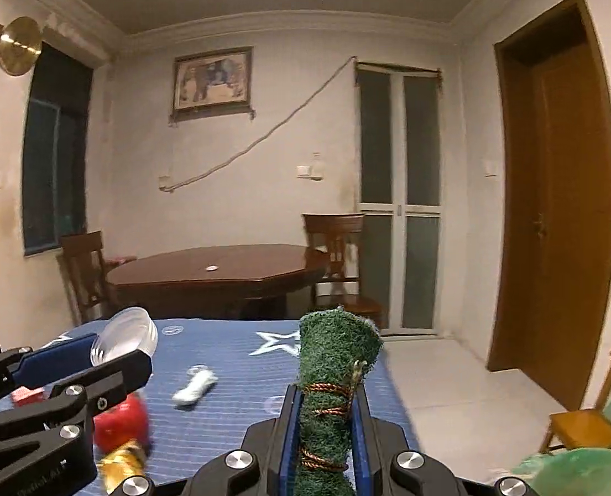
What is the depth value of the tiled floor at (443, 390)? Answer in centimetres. About 170.1 centimetres.
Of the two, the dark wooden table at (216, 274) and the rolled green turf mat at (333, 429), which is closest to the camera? The rolled green turf mat.
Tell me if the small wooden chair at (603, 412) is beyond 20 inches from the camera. Yes.
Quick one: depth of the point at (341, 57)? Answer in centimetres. About 227.4 centimetres.
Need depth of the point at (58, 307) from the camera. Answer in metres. About 1.664 metres.
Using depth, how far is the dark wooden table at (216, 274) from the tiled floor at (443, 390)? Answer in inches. About 54.9 inches.
